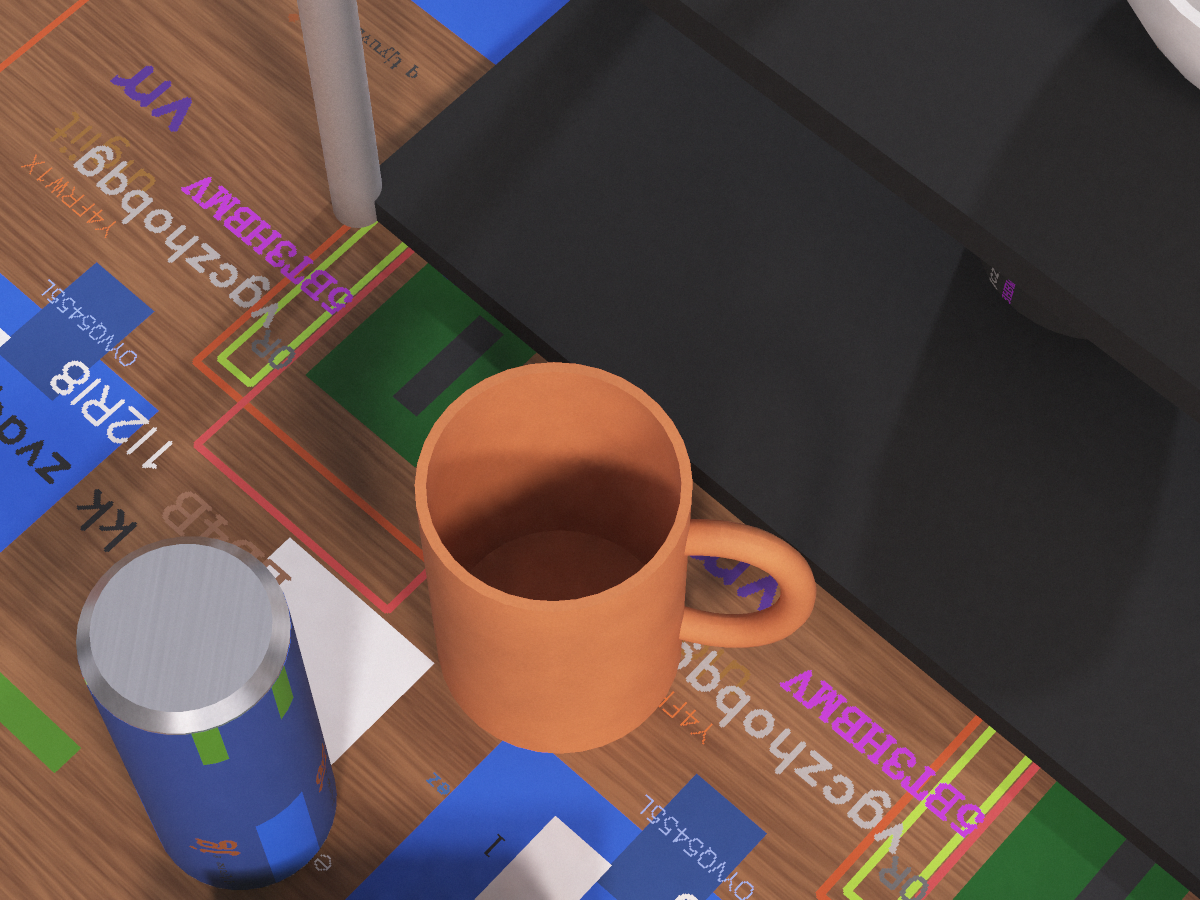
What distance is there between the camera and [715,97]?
33.99 inches

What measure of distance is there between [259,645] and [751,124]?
297 mm

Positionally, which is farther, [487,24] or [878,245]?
[487,24]

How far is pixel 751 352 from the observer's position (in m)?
0.820

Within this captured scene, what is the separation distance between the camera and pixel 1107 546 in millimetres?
789

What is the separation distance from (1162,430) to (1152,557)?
4.4cm

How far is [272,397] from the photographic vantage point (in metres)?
0.826

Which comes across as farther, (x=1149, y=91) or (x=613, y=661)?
(x=613, y=661)

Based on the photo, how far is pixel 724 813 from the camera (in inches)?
30.06

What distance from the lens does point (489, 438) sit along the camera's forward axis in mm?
733

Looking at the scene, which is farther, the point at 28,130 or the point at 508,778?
the point at 28,130

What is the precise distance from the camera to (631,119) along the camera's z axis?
85.9 centimetres

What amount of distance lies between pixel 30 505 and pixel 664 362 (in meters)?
0.201

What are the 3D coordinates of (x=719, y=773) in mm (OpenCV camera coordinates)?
(35, 95, 769)

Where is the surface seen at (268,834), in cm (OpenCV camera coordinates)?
(-9.0, 10.5, 71.4)

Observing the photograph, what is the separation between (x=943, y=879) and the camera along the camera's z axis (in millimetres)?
755

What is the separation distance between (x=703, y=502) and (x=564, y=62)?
0.535 feet
